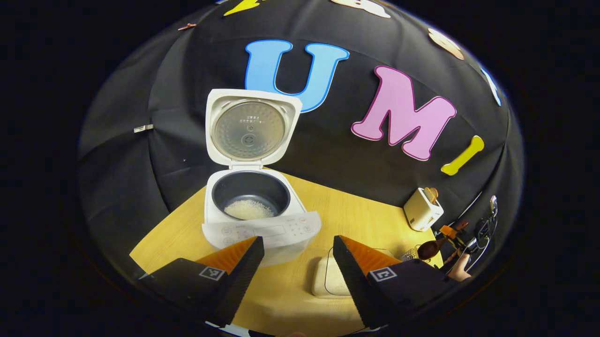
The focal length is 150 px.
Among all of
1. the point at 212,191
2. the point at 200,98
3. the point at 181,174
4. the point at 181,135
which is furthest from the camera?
the point at 181,174

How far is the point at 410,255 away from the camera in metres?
0.333

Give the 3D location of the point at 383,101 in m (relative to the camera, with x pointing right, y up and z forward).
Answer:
(0.260, 0.253, 0.363)

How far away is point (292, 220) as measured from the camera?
26.3cm

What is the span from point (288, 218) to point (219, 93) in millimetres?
332

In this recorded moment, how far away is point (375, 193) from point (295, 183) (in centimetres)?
39.6

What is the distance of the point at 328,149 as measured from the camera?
1.801ft

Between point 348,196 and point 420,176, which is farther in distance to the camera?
point 348,196

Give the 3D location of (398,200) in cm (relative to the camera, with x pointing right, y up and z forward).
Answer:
(52.8, -16.7, 66.5)

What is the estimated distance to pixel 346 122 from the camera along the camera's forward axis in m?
0.453

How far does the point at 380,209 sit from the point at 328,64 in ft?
2.389

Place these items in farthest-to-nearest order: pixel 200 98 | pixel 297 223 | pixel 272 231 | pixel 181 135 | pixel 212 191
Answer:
pixel 181 135, pixel 200 98, pixel 212 191, pixel 297 223, pixel 272 231

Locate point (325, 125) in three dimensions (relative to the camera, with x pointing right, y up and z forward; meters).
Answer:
(0.087, 0.182, 0.480)

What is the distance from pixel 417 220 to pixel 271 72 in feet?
3.007

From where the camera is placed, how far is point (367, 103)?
1.265 ft

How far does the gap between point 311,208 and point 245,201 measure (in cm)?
25.3

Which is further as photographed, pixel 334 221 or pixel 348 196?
pixel 348 196

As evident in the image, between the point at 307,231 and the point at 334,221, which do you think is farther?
the point at 334,221

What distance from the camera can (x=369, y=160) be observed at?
21.27 inches

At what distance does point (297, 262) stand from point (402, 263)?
1.168 ft

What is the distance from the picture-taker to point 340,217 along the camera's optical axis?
0.555 m

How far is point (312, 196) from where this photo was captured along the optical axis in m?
0.631

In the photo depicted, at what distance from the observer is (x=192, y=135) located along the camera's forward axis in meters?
0.581
